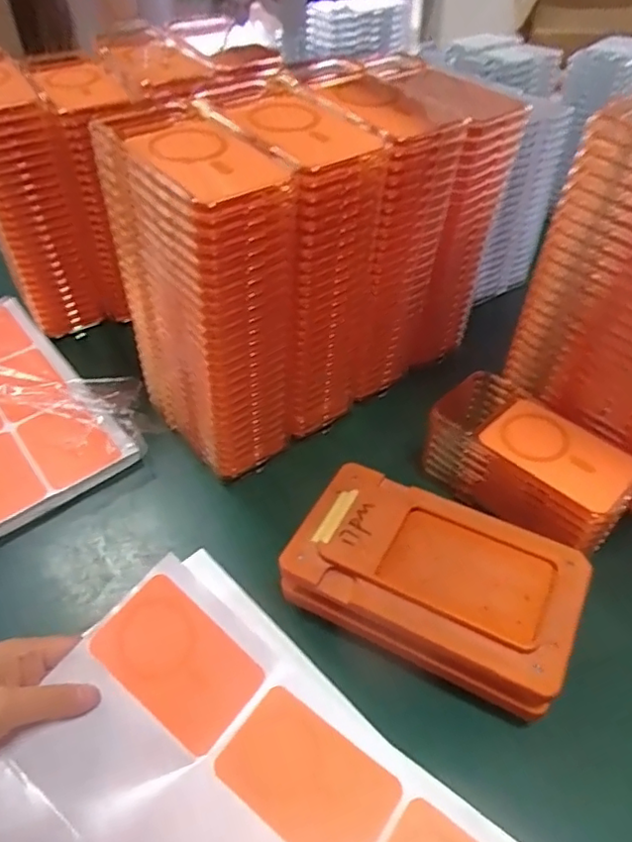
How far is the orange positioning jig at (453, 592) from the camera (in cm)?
44.3
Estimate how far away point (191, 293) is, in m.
0.470
